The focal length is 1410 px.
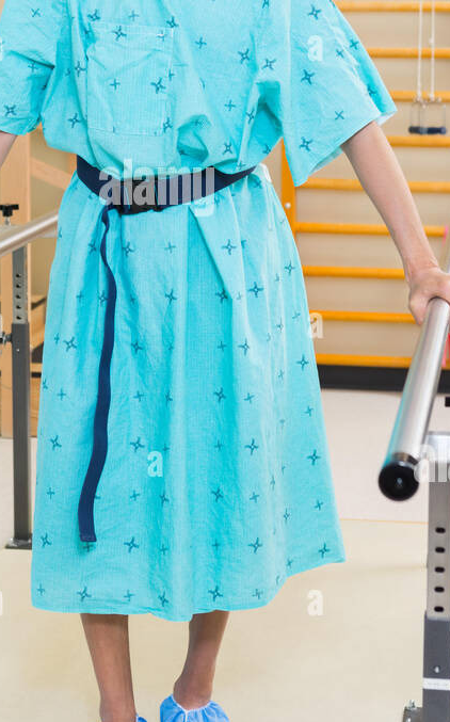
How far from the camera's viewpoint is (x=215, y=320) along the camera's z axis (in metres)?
1.88

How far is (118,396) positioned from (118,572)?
0.78ft

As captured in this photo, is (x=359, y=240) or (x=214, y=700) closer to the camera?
(x=214, y=700)

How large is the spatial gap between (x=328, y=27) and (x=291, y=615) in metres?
1.31

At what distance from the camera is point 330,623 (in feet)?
8.93

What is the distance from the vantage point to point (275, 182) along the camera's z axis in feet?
15.1

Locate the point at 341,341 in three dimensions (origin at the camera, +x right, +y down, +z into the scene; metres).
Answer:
(0.39, -0.07, 4.68)

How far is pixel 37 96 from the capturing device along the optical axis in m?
1.89

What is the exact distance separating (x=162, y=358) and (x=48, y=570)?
1.09ft

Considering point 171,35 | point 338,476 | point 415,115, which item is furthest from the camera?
point 415,115

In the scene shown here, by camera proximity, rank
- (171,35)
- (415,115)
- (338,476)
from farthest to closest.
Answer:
(415,115)
(338,476)
(171,35)

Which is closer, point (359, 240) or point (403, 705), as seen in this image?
point (403, 705)

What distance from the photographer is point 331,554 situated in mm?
2089

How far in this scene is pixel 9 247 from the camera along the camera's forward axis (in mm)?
2654

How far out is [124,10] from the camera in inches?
70.0

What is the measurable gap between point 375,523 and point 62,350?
5.11 ft

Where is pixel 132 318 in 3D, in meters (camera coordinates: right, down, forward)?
(-0.12, -0.06, 1.90)

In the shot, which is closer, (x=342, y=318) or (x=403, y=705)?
(x=403, y=705)

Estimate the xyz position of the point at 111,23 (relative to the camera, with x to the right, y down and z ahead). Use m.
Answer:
(-0.15, -0.43, 1.78)

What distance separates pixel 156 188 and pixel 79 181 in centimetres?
13

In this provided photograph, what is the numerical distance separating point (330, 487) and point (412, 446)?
0.84 meters

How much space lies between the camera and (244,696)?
2.41 m

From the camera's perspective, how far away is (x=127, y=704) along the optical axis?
208 centimetres
